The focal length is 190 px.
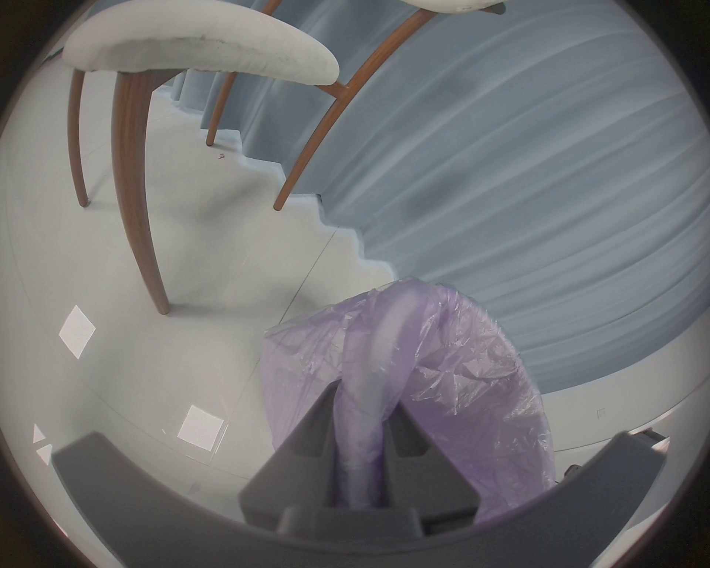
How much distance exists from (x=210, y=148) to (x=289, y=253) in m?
0.462

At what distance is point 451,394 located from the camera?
150 millimetres

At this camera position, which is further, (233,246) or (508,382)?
(233,246)

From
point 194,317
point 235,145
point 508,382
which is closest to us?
point 508,382

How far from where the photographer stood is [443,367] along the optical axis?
0.152 meters

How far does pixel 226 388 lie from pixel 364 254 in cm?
58.9

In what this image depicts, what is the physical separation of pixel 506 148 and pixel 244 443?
3.017ft

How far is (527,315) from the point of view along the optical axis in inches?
27.09

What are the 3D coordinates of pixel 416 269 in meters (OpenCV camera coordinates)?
(0.245, -0.061, 0.745)

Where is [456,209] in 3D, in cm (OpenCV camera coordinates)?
(28.9, -21.3, 48.3)

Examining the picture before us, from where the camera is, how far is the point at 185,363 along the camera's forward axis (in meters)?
0.279

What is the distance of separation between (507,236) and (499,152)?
0.260 m

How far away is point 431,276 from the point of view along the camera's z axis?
27.95 inches

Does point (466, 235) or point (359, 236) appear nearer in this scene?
point (466, 235)

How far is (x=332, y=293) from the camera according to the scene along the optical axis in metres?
0.587

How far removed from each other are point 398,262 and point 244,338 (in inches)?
25.13

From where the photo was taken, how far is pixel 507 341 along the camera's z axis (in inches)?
5.65

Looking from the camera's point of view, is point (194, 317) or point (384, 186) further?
point (384, 186)

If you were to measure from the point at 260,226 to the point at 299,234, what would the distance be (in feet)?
0.413

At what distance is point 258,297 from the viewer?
432 millimetres

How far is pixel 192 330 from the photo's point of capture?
31.0 cm

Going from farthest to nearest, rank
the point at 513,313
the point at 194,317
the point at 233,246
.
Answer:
the point at 513,313
the point at 233,246
the point at 194,317

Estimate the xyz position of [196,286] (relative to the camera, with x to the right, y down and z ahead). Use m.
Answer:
(-0.344, 0.003, 0.342)
